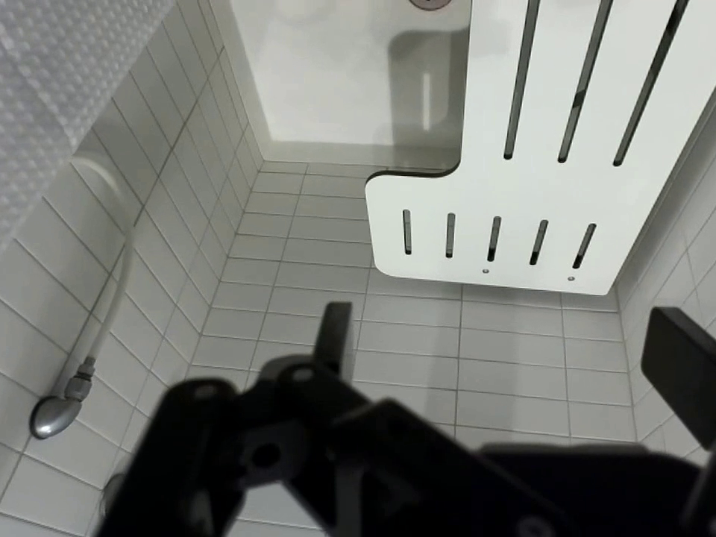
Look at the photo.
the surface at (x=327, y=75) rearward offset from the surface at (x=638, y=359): 27 cm.
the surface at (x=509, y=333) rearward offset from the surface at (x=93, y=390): 24 cm.
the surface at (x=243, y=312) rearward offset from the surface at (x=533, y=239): 23 cm.
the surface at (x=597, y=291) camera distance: 117 cm.
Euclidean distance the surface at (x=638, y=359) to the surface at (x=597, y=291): 17 cm.
